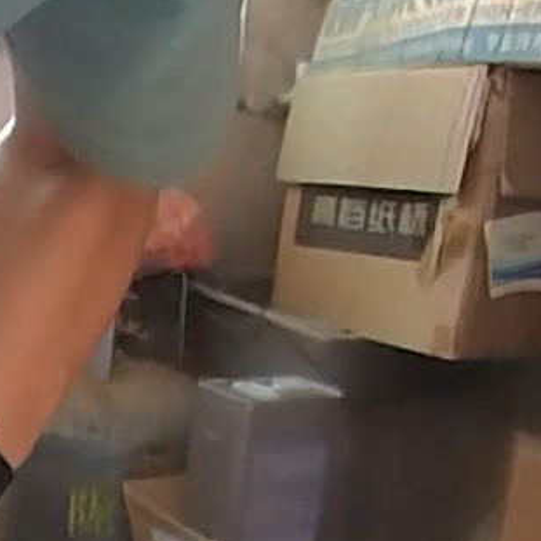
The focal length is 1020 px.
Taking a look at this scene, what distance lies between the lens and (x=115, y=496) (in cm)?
133.1

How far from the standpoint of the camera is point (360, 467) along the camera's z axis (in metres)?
1.600

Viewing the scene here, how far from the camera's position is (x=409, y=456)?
162.8 cm

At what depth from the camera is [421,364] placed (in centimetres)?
175.5

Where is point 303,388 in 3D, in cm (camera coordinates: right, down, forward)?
(4.1, 14.8, 126.5)

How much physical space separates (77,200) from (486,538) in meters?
1.195

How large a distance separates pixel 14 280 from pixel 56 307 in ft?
0.067

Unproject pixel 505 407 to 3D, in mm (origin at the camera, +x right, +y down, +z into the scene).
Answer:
(383, 227, 1688)

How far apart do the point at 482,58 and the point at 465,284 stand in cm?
26.2

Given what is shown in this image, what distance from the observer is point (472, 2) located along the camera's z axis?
1.273 meters

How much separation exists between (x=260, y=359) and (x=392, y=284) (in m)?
0.254

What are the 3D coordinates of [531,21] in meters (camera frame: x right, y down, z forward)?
(0.288, -0.274, 1.202)

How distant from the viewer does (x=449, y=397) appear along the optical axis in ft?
5.627

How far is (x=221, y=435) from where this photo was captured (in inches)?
47.13

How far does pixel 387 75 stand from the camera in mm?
1383

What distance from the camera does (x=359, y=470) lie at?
1.595 m

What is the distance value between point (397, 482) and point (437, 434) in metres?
0.126
